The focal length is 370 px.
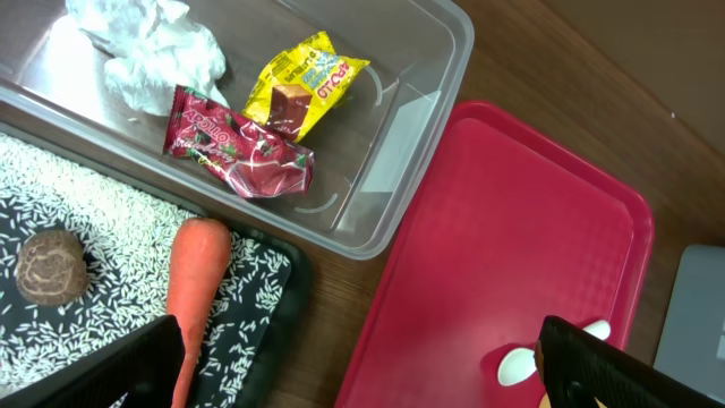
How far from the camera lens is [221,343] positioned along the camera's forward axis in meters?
0.284

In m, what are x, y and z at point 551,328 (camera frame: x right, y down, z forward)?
(0.046, 0.030, 0.090)

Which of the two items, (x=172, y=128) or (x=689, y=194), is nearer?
(x=172, y=128)

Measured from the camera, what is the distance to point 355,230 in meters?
0.319

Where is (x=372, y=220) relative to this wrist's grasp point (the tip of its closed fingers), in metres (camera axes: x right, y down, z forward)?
(0.007, -0.023, 0.154)

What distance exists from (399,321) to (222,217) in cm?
17.7

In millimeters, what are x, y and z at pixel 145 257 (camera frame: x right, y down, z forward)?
(-160, 39, 268)

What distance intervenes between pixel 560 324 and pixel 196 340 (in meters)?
0.246

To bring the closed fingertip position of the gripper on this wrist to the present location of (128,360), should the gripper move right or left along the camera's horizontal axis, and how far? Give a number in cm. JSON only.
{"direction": "left", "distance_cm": 4.7}

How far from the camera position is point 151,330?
0.083 meters

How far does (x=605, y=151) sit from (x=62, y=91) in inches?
20.48

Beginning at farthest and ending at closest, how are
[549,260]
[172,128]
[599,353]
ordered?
1. [549,260]
2. [172,128]
3. [599,353]

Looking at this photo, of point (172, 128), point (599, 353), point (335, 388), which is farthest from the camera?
point (335, 388)

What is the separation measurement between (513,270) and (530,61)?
22.2 cm

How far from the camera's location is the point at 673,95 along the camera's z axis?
438 millimetres

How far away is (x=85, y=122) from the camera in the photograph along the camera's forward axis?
25.7cm

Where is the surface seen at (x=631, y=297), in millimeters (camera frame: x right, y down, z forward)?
(302, 104, 409)

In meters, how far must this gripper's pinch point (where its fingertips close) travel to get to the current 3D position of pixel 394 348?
0.254

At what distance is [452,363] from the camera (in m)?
0.347

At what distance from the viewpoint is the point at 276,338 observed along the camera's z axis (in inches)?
11.68

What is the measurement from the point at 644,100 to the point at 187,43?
505mm

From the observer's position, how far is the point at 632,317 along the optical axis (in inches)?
15.95

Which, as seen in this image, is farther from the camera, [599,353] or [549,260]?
[549,260]

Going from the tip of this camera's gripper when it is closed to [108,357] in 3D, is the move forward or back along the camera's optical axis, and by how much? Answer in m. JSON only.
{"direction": "back", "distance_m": 0.025}

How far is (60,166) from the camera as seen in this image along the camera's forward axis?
9.94 inches

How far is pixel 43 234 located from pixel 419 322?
293 millimetres

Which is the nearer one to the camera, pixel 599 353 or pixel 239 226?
pixel 599 353
